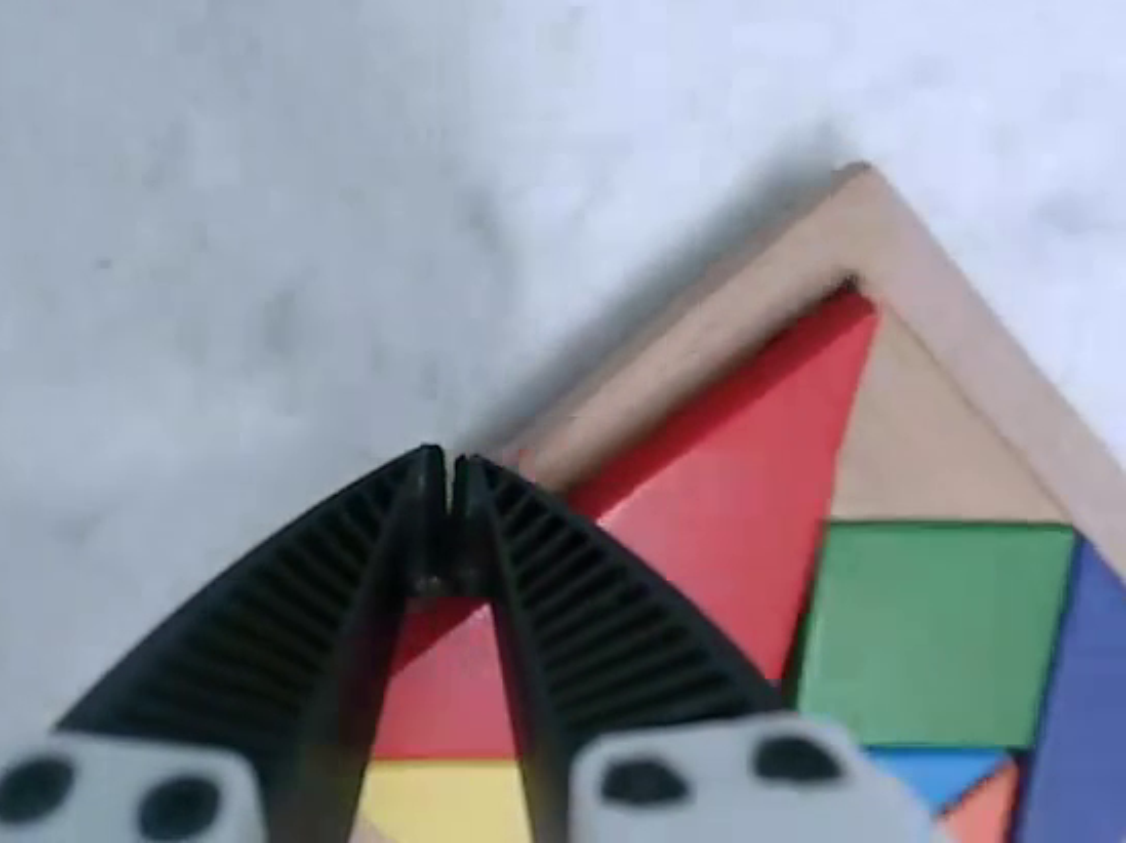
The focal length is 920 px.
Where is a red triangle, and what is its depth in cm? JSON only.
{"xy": [729, 485], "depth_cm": 12.7}
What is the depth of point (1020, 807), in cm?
14.3
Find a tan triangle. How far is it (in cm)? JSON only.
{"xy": [921, 454], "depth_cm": 12.9}
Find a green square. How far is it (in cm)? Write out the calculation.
Pixel: (938, 626)
Edge pixels: (800, 631), (1054, 639)
Apparent size = √((1054 − 800)² + (639 − 631)²) = 254 px
Physical size ≈ 3.8 cm
Distance = focal length × physical size / apparent size = 920 × 3.8 / 254 = 13.8 cm
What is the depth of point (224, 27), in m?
0.12
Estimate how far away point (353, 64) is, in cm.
11.7
